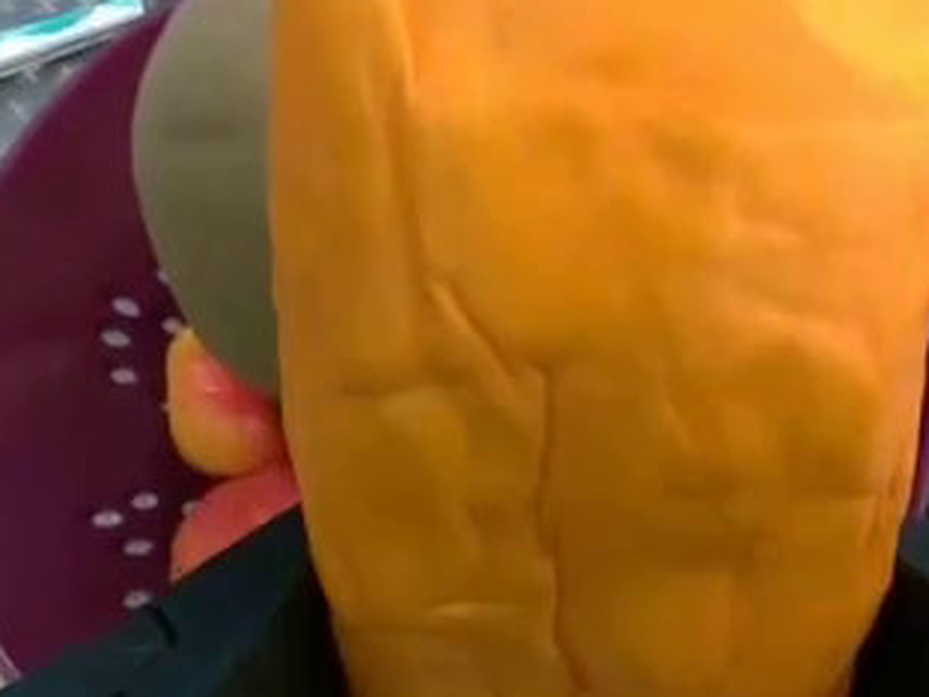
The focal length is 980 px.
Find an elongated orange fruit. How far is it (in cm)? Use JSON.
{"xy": [617, 111], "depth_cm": 6.4}
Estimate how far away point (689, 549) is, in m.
0.07
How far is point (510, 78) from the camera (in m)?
0.06
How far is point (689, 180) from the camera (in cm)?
6.5
